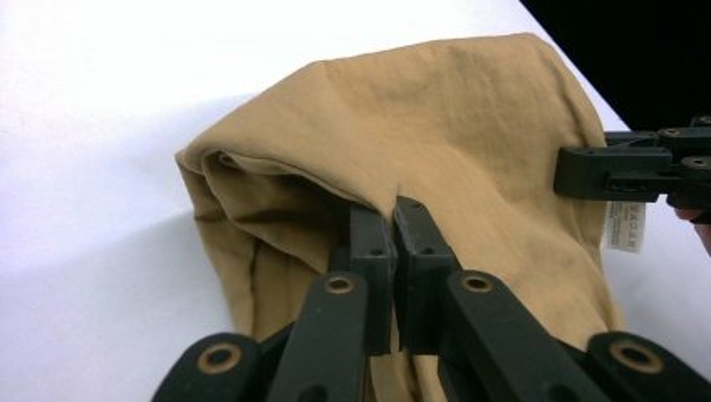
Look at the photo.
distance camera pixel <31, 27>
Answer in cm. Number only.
17.2

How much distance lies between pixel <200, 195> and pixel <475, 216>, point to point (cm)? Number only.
10.6

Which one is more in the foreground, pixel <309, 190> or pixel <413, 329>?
pixel <413, 329>

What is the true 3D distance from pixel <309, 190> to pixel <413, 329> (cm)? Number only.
7.6

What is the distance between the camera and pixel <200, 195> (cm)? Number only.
13.8

